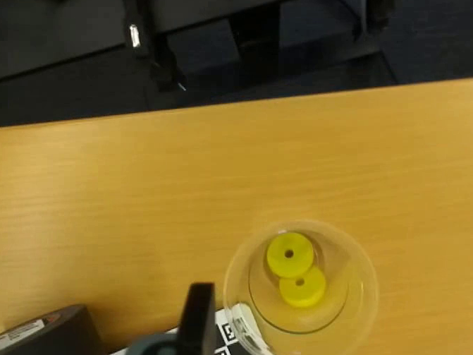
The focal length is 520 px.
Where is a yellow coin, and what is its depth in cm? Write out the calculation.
Pixel: (301, 289)
Edge pixels: (282, 297), (326, 280)
Span in pixels = √((326 − 282)² + (297 − 280)²) = 47 px
Actual span ≈ 3.8 cm
Depth = focal length × actual span ÷ span in pixels = 520 × 3.8 ÷ 47 = 42.0 cm
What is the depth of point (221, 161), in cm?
41.7
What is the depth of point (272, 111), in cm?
41.1
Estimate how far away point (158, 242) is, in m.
0.427
